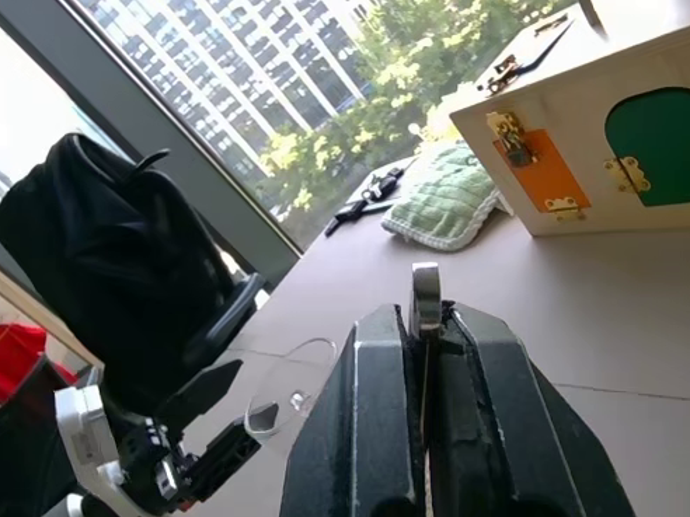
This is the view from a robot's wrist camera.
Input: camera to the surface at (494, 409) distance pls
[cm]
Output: Close to 6.4 cm.
